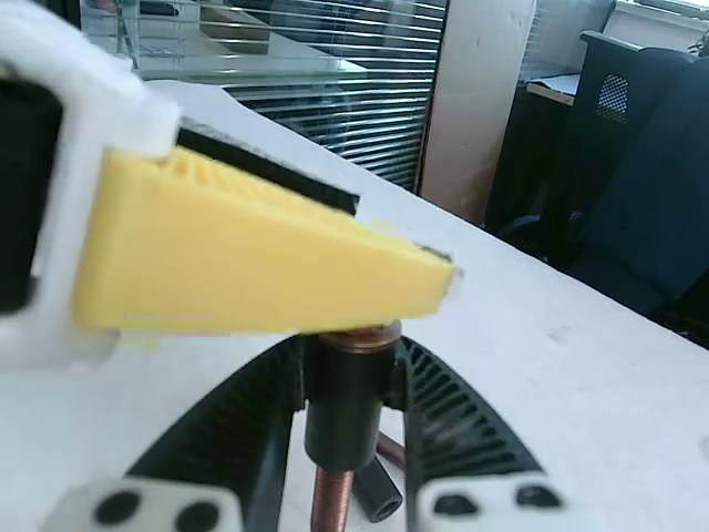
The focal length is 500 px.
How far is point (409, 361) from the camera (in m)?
0.119
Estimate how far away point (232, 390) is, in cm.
10.5
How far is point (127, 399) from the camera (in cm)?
26.1
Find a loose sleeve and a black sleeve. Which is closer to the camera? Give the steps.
Loose sleeve: at (379, 494), depth ~ 24.2 cm
Black sleeve: at (346, 419), depth ~ 12.5 cm
Comparison: 12.5 < 24.2
Closer: black sleeve
